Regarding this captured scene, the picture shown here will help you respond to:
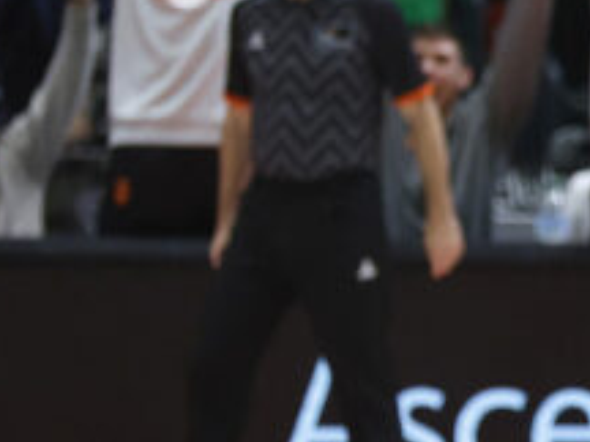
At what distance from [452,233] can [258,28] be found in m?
1.01

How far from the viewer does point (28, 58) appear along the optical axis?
70.5ft

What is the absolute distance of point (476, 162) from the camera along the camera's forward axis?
65.3 feet

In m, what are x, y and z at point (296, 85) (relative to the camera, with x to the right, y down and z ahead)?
(0.00, -0.41, 16.78)

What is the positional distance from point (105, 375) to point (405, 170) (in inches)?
88.0

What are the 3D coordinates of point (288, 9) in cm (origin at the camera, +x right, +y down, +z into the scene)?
(-2, -66, 1703)

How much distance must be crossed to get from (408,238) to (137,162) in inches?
71.1

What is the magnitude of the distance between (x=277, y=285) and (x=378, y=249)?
0.33 meters

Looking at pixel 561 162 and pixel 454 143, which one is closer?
pixel 454 143

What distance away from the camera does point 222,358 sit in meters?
16.8

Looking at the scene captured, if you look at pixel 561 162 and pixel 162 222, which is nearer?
pixel 162 222

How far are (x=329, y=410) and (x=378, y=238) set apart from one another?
124 cm

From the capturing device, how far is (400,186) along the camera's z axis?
65.0ft

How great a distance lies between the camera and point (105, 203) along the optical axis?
18479mm

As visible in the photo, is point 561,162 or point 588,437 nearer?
point 588,437

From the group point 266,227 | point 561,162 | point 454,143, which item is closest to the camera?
point 266,227

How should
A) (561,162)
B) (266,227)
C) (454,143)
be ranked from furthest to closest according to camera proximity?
(561,162) → (454,143) → (266,227)

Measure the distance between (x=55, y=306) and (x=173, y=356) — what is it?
432 millimetres

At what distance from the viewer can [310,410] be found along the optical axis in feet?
59.5

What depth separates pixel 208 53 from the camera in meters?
18.1

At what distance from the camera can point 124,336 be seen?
18022mm

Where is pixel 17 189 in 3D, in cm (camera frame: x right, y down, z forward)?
(-97, -11, 1935)

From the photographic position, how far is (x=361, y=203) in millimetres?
16990
